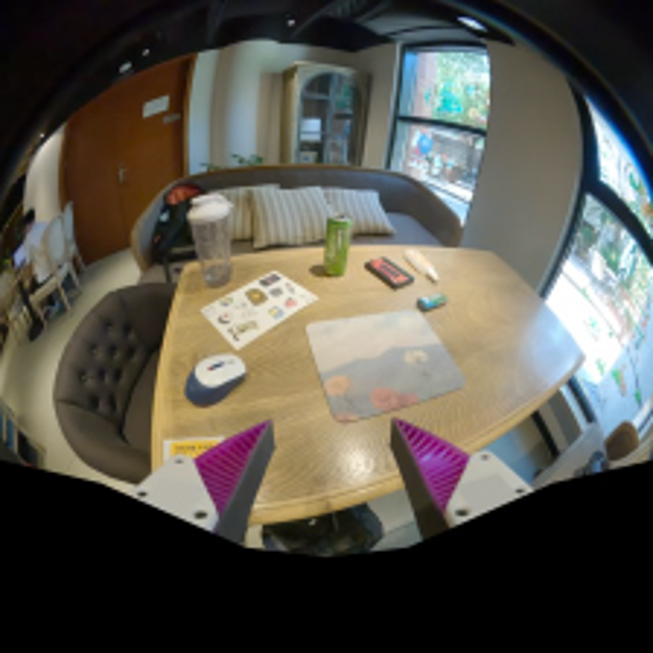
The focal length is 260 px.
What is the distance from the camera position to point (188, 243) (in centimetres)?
108.2

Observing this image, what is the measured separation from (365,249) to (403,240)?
2.225 feet

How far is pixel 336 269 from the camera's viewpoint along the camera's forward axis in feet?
2.026

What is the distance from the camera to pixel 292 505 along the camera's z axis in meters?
0.261

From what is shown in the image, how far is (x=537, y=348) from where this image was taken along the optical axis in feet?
1.613

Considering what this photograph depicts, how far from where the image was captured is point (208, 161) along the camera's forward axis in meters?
2.212

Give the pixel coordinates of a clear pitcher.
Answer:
(211, 234)

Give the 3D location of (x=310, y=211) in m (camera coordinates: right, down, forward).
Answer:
(-0.090, -0.624, 1.292)

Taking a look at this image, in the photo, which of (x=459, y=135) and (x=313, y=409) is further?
(x=459, y=135)

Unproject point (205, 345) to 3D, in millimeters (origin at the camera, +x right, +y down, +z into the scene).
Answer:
(-229, 37, 443)

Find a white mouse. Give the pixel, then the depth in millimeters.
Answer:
(220, 371), 371 millimeters

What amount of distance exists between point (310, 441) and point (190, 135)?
3.107m

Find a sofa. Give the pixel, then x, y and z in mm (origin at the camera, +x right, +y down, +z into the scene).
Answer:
[295, 179], at (-198, -935, 1428)

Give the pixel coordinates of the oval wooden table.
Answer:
(351, 316)

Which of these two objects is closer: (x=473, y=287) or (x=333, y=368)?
(x=333, y=368)

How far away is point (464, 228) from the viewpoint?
54.40 inches

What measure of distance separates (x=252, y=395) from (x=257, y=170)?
1500 millimetres

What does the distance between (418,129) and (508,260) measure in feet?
5.156

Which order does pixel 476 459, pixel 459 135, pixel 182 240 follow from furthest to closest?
pixel 459 135 → pixel 182 240 → pixel 476 459

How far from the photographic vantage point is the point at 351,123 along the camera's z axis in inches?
89.08

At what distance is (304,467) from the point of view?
30.2 centimetres

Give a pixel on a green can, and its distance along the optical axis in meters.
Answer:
(336, 243), 0.567 meters

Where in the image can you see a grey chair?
(103, 365)
